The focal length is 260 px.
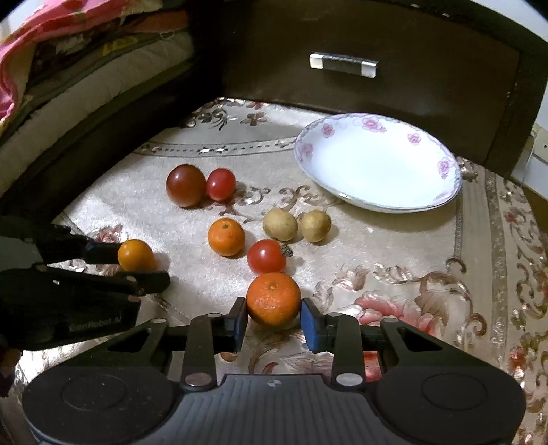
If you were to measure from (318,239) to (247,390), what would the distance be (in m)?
0.16

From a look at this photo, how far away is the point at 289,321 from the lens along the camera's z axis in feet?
0.42

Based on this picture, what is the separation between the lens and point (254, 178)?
27.5 centimetres

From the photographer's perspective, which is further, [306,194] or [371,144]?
[371,144]

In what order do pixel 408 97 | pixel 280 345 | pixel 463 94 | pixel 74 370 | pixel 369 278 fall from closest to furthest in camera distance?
pixel 74 370
pixel 280 345
pixel 369 278
pixel 463 94
pixel 408 97

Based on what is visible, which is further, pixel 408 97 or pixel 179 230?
pixel 408 97

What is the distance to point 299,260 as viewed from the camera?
0.20m

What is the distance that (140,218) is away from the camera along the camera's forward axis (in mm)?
244

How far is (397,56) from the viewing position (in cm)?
24.4

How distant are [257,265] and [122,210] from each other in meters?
0.18

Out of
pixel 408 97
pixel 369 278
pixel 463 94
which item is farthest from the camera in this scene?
pixel 408 97

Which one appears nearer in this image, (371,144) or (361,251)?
(361,251)

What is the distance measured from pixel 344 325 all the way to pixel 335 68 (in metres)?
0.32

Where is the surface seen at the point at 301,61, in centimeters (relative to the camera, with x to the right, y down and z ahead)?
(3.9, -23.3, 31.8)

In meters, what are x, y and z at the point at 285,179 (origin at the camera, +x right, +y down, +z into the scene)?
(0.012, -0.046, 0.271)

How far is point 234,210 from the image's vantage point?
0.801 feet

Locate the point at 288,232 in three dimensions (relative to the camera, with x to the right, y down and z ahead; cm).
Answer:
(1.1, 0.8, 20.4)

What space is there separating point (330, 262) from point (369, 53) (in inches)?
10.60

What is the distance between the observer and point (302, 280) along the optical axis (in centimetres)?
18.8

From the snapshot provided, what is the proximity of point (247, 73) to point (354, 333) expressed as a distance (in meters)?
0.42

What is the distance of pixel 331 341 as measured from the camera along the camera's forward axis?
8.9 centimetres

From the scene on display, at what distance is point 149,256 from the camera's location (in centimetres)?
18.8

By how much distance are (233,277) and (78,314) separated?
121 mm
